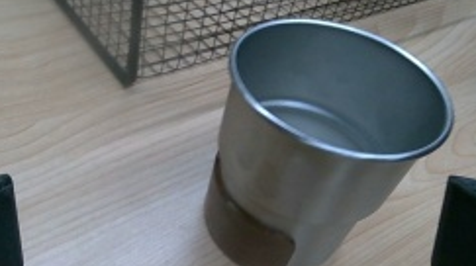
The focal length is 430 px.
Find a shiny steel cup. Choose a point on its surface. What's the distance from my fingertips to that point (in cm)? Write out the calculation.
Where the fingertips would meet: at (220, 192), depth ≈ 11.4 cm
Shiny steel cup: at (337, 108), depth ≈ 19.7 cm
Ahead = object depth - fingertip depth = 19.7 - 11.4 = 8.3 cm
Right of the fingertips ≈ 6.1 cm
Down from the fingertips ≈ -3.4 cm
Distance = √(ahead² + right² + down²) = √(8.3² + 6.1² + (-3.4)²) = 10.8 cm
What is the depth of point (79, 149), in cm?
22.4
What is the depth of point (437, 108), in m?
0.150
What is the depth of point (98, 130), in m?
0.235
